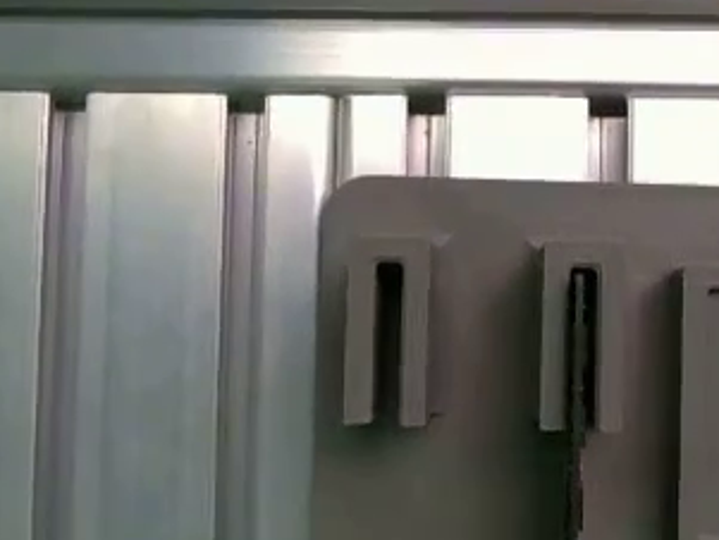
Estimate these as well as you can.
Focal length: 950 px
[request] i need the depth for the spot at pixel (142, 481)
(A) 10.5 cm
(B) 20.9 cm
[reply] B
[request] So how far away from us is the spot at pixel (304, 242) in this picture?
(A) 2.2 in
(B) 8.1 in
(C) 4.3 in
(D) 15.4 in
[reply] B
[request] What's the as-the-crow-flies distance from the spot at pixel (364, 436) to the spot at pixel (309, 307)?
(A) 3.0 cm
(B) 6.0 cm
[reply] A
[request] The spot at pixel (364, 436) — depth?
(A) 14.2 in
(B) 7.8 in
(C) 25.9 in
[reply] B
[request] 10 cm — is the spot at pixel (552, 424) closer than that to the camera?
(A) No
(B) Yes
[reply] A
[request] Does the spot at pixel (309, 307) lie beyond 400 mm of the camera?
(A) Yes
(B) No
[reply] B
